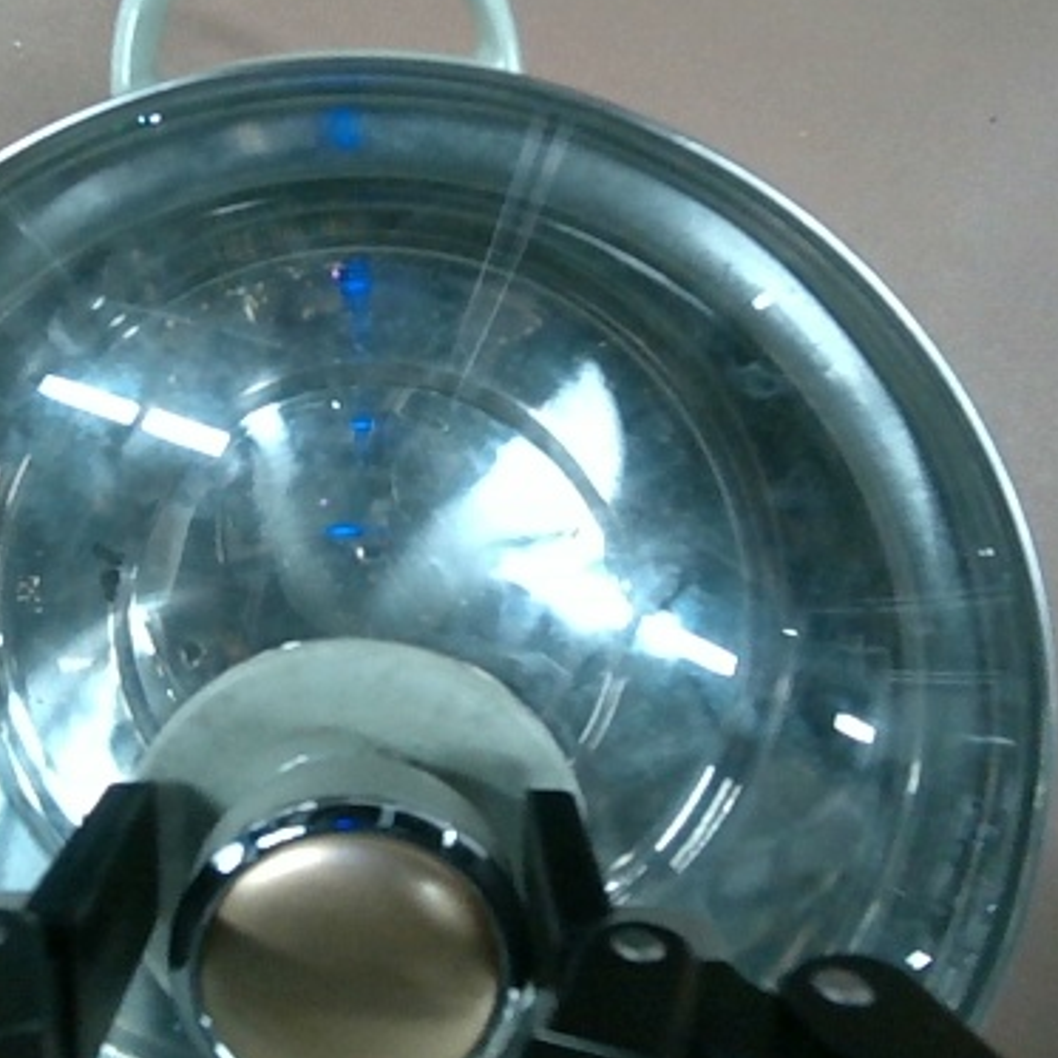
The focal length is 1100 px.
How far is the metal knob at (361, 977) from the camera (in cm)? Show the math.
True size: about 3.7 cm
Endpoints: (217, 905), (481, 1037)
Size in the image = sqrt((481 - 217)^2 + (1037 - 905)^2) = 295 px
Depth = focal length * true size / size in the image = 1100 * 3.7 / 295 = 13.8 cm
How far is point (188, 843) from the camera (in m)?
0.159
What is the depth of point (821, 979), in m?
0.107
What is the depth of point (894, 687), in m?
0.206
